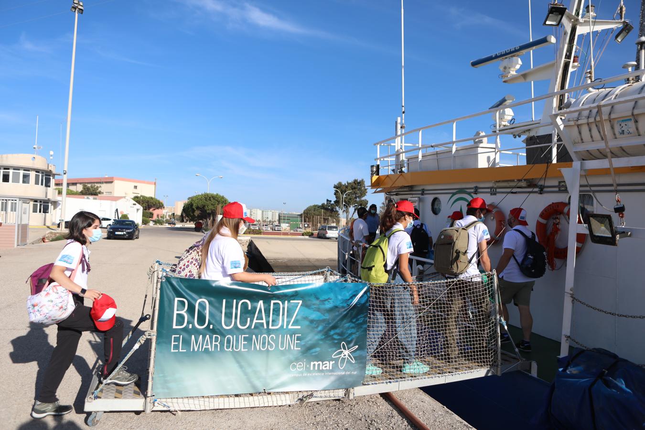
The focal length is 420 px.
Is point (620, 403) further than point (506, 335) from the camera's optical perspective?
No

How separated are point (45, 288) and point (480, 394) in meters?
4.89

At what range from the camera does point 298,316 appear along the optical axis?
379 cm

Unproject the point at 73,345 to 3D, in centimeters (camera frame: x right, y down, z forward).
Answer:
(-215, 113, 363)

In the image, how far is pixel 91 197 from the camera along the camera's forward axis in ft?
212

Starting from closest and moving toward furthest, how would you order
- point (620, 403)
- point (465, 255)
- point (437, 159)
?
point (620, 403), point (465, 255), point (437, 159)

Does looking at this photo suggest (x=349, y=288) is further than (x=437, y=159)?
No

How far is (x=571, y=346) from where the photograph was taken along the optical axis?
562 centimetres

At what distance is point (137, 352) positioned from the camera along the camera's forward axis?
5246 mm

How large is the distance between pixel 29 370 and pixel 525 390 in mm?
5482

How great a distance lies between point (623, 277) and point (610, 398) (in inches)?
94.1

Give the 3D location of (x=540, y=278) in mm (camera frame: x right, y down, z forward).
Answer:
(3249, 952, 6273)

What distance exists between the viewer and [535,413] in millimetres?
3926

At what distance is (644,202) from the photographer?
197 inches

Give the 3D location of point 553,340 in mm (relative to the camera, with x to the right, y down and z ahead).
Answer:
(3294, 1792, 6004)

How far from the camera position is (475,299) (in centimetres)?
470

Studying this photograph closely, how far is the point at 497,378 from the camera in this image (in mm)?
5207

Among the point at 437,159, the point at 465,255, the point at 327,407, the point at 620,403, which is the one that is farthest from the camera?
the point at 437,159

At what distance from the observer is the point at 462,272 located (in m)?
4.84

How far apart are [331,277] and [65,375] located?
3.06 meters

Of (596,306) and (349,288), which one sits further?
(596,306)

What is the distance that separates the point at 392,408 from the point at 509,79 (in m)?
9.02

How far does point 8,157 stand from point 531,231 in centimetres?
4782
